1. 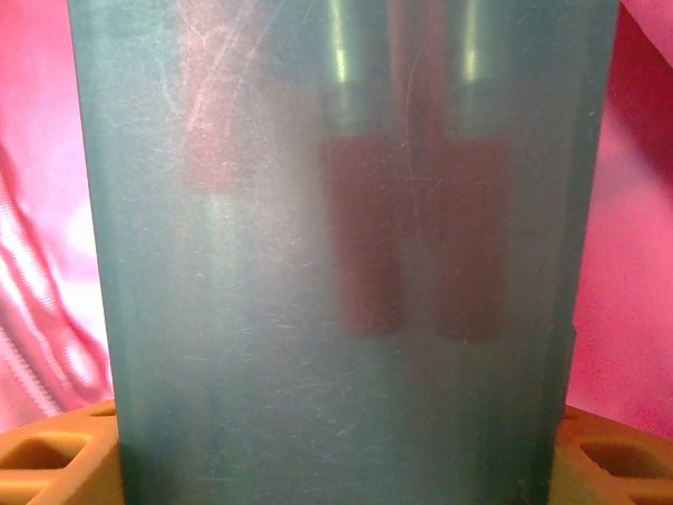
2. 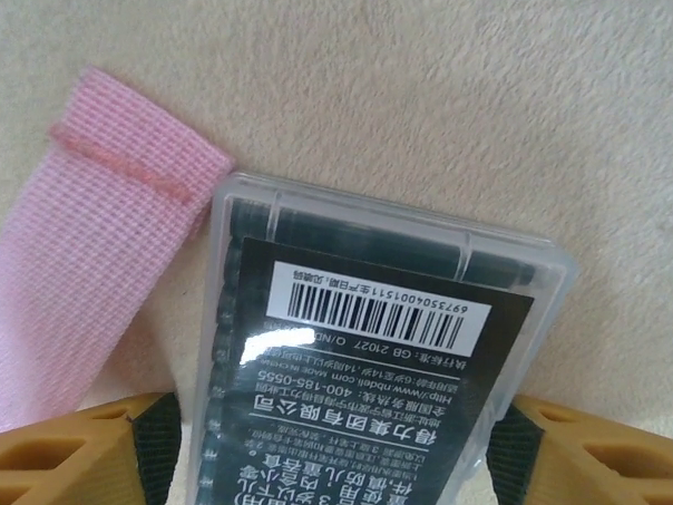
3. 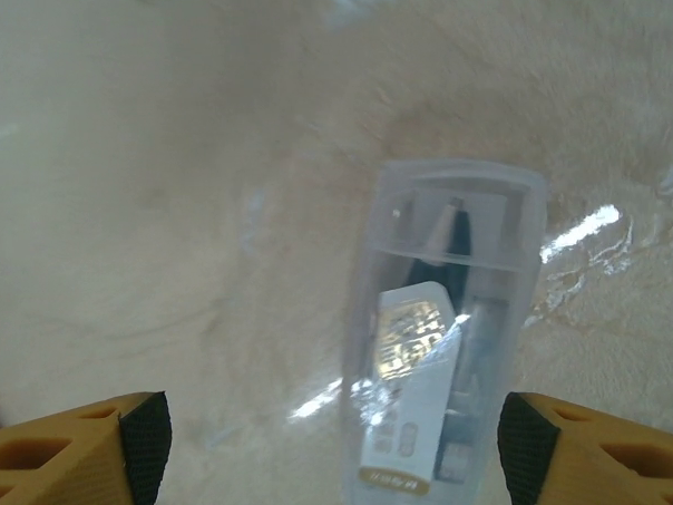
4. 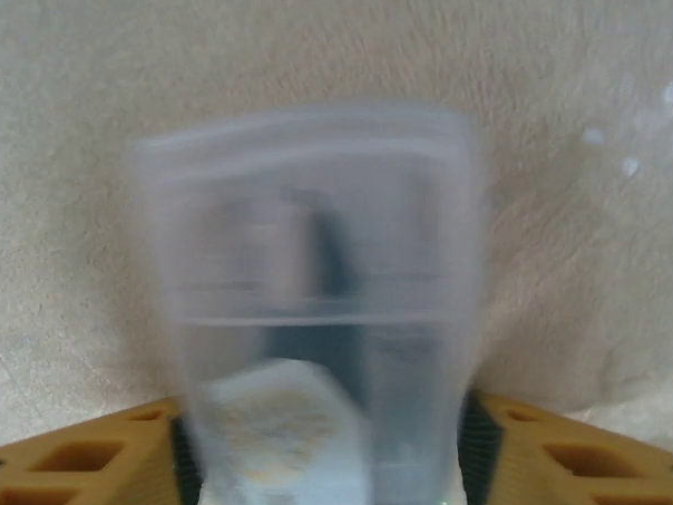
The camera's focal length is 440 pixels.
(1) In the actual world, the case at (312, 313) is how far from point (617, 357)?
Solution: 59 mm
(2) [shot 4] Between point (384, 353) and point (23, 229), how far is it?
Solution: 61 mm
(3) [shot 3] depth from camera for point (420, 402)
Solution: 123 mm
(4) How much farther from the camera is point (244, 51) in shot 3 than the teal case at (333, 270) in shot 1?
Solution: 59 mm
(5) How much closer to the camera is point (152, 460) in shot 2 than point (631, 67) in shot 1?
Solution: 63 mm
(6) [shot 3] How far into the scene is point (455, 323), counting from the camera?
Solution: 114 mm
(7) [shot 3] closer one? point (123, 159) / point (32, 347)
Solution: point (123, 159)
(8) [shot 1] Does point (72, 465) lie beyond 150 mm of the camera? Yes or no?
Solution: no
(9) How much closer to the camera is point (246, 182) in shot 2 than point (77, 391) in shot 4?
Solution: 25 mm
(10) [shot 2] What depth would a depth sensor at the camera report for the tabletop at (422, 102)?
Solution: 65 mm
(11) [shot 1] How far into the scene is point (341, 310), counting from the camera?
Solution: 59 mm
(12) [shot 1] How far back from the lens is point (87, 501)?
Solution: 60 mm
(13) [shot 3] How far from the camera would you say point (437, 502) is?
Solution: 152 mm
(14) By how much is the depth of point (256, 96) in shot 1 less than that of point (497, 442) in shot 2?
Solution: 32 mm
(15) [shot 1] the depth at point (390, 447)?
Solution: 64 mm
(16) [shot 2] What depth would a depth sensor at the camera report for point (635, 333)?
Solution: 81 mm
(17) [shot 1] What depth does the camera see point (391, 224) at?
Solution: 57 mm
